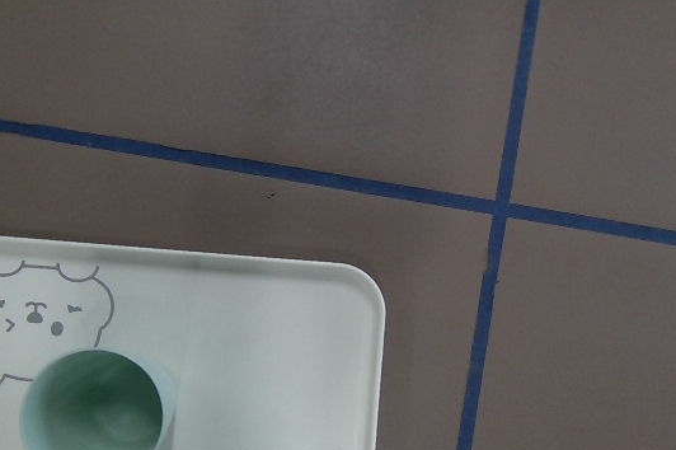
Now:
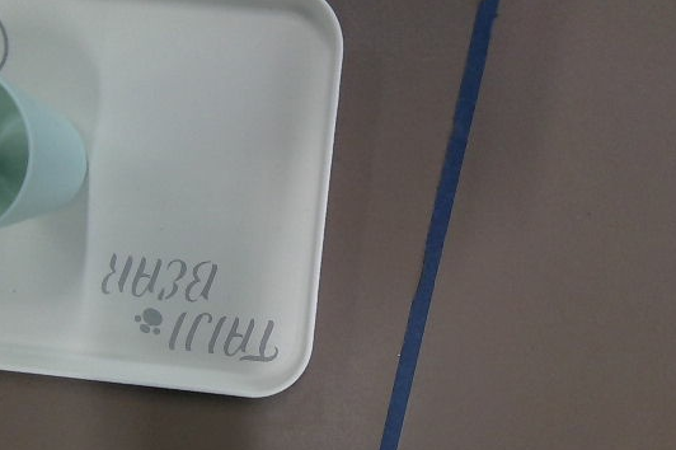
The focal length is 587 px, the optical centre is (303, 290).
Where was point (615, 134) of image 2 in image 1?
[594, 369]
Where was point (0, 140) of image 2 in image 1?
[100, 383]
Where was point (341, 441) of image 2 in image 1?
out of view
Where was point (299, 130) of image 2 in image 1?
[349, 371]
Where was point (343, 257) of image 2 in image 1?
out of view
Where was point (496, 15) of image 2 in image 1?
[496, 283]
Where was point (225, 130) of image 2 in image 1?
[290, 372]
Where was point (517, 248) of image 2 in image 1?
out of view
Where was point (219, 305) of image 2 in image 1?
out of view
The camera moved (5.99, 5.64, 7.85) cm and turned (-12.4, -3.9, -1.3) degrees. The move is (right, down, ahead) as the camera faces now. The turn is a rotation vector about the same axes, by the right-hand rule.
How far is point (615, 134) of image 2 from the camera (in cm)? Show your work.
Same point in image 1: (594, 369)
Lens distortion: small
Without the rotation = (594, 369) rotated by (12.4, 3.9, 1.3) degrees = (643, 249)
Shift in y = 249 − 134 = 115 px
Pixels from centre = 249 − 290 = -41 px
Depth = (focal length × move down − pixels from centre × move ahead) ÷ shift = (587 × 5.64 − (-41) × 7.85) ÷ 115 = (3310.68 − (-321.85)) ÷ 115 = 3632.53 ÷ 115 = 31.6 cm
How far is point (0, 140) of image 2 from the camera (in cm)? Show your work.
Same point in image 1: (100, 383)
Lens distortion: small
Without the rotation = (100, 383) rotated by (12.4, 3.9, 1.3) degrees = (145, 250)
Shift in x = 145 − 0 = 145 px
Pixels from centre = 145 − 303 = -158 px
Depth = (focal length × move right − pixels from centre × move ahead) ÷ shift = (587 × 5.99 − (-158) × 7.85) ÷ 145 = (3516.13 − (-1240.3)) ÷ 145 = 4756.43 ÷ 145 = 32.8 cm
